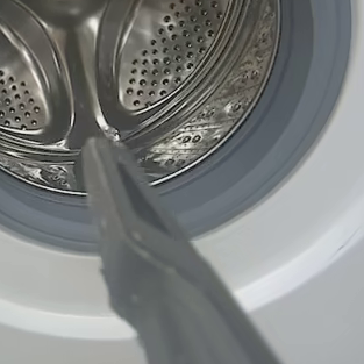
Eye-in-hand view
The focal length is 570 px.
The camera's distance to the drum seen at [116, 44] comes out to 831 mm.
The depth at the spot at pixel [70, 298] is 535 mm.
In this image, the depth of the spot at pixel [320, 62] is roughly 488 mm.
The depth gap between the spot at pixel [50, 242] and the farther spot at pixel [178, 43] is 351 mm.
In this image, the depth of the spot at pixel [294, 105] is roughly 506 mm.
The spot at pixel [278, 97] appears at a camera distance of 518 mm.
